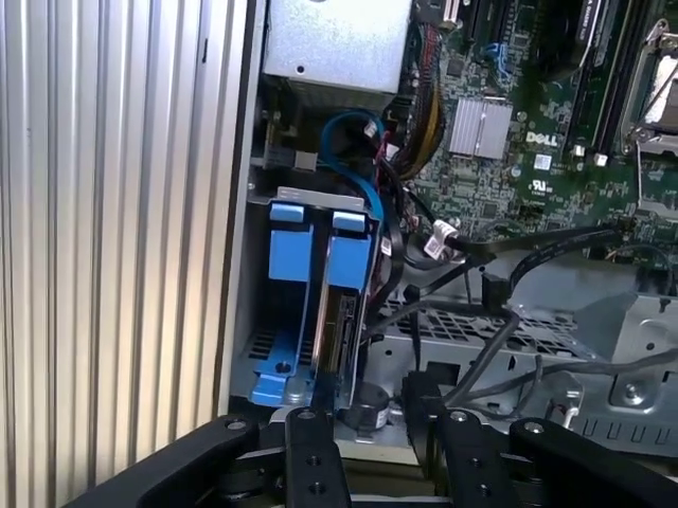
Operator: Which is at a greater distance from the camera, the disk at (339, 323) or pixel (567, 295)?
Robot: pixel (567, 295)
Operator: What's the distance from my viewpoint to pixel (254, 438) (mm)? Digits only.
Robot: 106
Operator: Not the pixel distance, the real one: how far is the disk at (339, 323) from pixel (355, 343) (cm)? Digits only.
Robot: 1.6
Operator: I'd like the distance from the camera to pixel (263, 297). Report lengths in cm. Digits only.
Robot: 33.3
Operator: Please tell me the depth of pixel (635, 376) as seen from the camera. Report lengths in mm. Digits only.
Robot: 298
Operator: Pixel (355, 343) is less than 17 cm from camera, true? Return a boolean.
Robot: false
